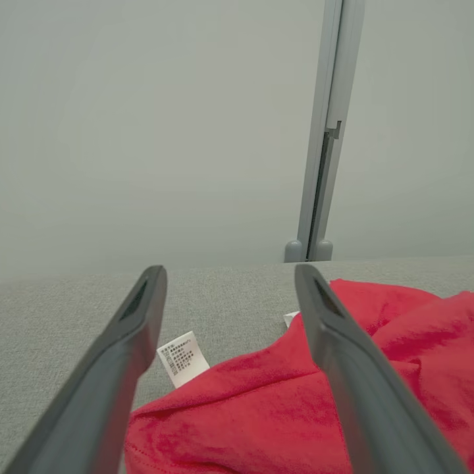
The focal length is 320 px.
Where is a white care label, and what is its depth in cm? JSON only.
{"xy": [181, 356], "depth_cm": 21.1}
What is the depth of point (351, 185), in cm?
71.0
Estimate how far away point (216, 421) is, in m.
0.196
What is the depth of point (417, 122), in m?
0.652
